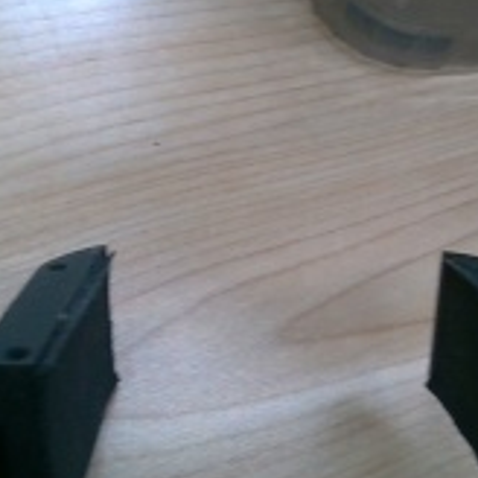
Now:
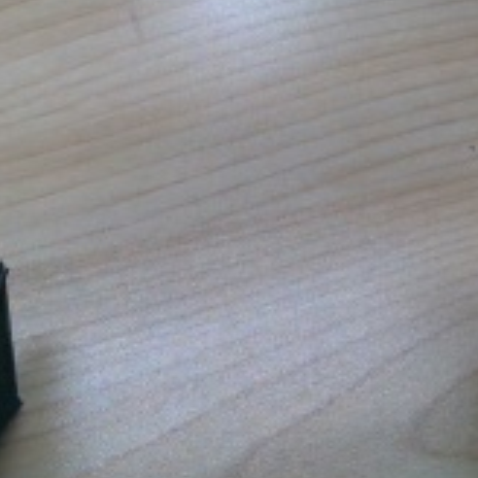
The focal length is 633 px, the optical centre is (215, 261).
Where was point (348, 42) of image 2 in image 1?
[51, 49]
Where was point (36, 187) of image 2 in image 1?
out of view
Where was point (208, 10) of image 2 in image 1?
out of view
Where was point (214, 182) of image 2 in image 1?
out of view
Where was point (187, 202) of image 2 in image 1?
out of view
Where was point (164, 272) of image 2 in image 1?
out of view
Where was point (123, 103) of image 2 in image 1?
out of view
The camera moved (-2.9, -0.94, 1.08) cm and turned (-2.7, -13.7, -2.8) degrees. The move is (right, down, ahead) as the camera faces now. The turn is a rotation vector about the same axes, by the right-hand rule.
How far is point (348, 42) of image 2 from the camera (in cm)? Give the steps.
Match in image 1: (51, 49)
Lens distortion: small
With the camera's turn undone = (51, 49) rotated by (2.7, 13.7, 2.8) degrees = (215, 18)
Parallax in x = 215 - 348 = -133 px
Pixels from centre = 215 - 215 = 0 px
Depth = (focal length * move right - pixels from centre * move ahead) / parallax = (633 * (-2.9) - 0 * 1.08) / (-133) = (-1835.7 - 0) / (-133) = -1835.7 / (-133) = 13.8 cm
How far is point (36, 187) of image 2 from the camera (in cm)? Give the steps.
Match in image 1: out of view, so can't triangulate
Depth by eye: about 11.9 cm
